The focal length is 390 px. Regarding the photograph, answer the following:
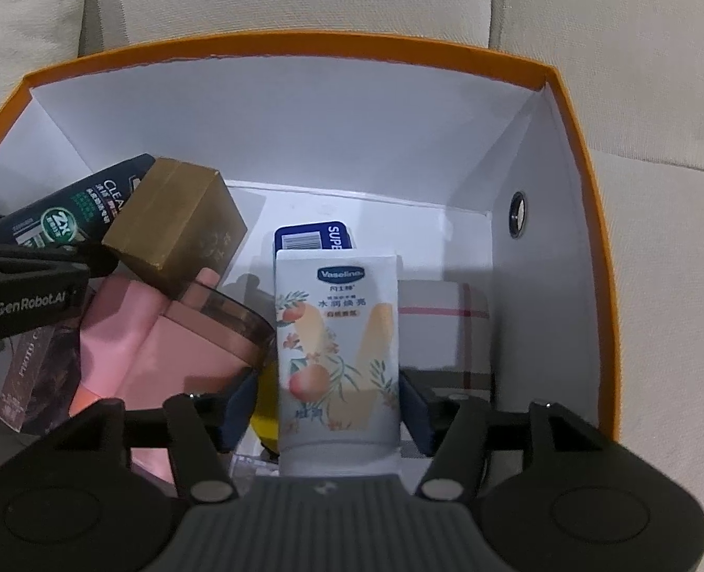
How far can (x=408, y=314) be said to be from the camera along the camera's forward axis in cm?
17.9

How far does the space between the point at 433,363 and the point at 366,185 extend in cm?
11.0

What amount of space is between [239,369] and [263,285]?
73mm

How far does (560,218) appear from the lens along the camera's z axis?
0.126m

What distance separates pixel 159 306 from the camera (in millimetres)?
157

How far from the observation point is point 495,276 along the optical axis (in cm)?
20.6

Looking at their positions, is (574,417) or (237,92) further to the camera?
(237,92)

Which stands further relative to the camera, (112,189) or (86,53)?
(86,53)

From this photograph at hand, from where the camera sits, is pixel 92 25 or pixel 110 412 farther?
pixel 92 25

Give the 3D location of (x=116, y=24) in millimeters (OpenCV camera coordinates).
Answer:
(-199, -225, 232)

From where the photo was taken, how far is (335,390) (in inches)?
4.79

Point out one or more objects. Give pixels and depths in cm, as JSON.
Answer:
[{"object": "white Vaseline lotion tube", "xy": [336, 344], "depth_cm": 12.7}, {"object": "brown taped carton", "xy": [177, 229], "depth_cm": 16.1}]

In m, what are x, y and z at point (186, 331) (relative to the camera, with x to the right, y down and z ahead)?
(-0.065, 0.018, 0.144)

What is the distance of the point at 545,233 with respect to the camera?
0.458ft

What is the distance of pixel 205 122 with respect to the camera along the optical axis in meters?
0.185

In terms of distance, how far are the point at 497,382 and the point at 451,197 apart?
10.7cm

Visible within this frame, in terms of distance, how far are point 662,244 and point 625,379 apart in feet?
0.409

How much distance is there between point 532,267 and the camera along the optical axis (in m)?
0.151
